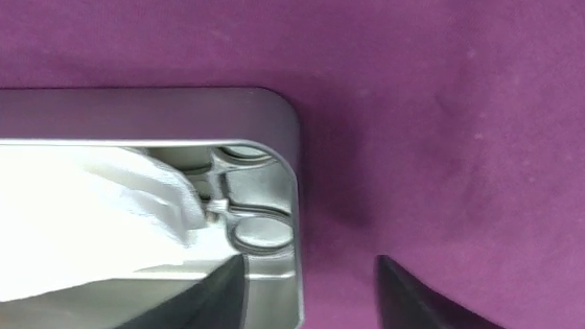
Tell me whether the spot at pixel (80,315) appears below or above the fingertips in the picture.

Below

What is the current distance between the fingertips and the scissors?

Roughly 0.029 metres

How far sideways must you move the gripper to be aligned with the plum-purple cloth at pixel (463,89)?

0.045 metres to the right

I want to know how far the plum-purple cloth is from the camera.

Roughly 0.119 metres

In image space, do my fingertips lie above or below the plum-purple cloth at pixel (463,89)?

Below

